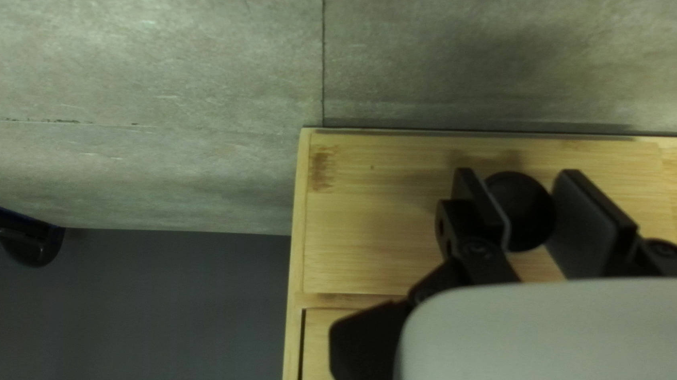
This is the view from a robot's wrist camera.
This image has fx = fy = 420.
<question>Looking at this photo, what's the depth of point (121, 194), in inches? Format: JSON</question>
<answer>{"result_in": 14.0}</answer>
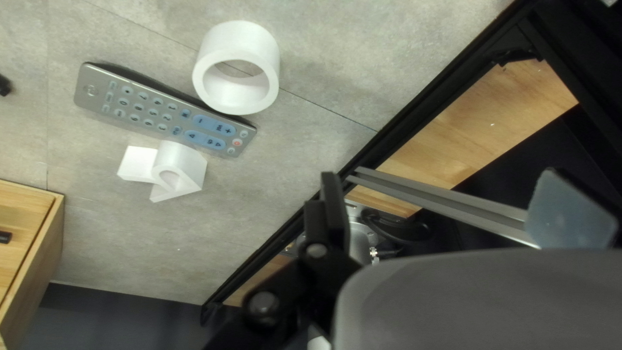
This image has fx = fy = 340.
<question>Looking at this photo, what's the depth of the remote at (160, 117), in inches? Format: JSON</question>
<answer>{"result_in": 12.3}</answer>
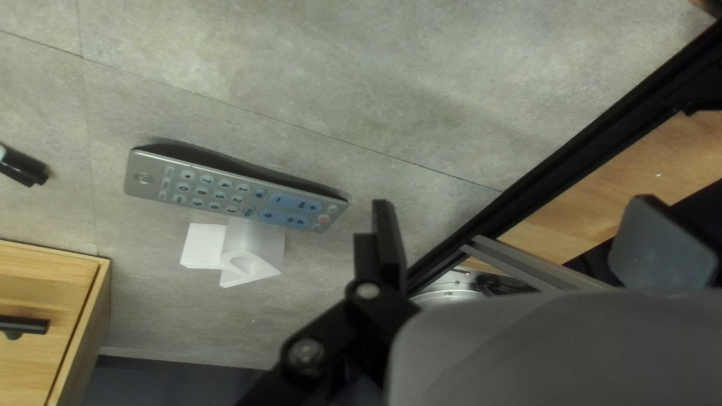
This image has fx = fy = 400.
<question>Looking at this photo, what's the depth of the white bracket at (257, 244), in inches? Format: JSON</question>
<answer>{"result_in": 13.1}</answer>
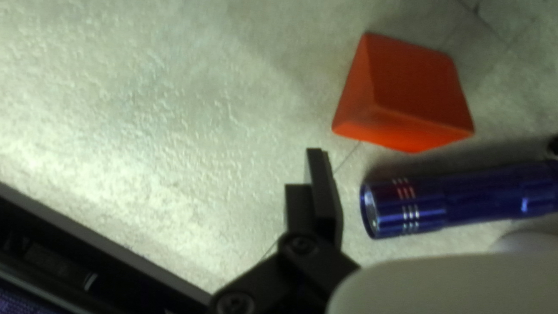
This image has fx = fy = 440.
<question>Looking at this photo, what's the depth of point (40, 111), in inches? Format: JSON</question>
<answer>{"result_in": 6.8}</answer>
